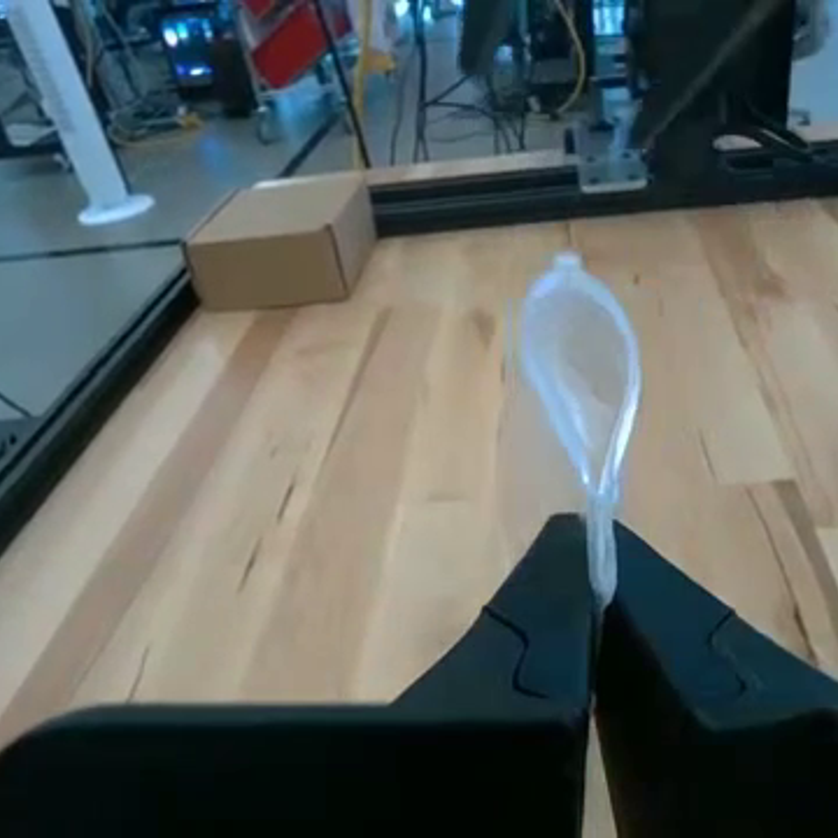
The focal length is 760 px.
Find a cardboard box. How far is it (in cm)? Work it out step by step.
Pixel: (282, 243)
Edges: (188, 255), (373, 232)
Span in the image = sqrt((373 - 188)**2 + (255 - 232)**2) = 186 px
Actual span ~ 13.0 cm
Depth = focal length * actual span / span in the image = 760 * 13.0 / 186 = 53.1 cm
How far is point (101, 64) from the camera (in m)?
3.480
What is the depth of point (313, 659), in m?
0.277
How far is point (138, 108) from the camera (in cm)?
356.6
